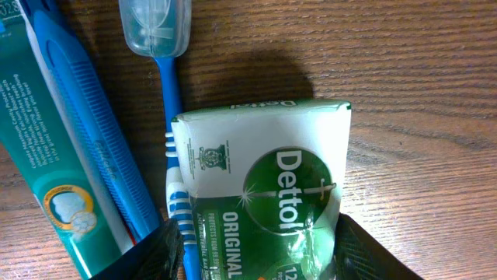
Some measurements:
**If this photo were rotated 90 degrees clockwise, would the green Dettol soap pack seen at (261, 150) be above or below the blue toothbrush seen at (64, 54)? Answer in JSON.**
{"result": "below"}

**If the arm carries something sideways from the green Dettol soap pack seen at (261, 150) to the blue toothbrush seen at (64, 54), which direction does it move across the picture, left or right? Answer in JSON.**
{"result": "left"}

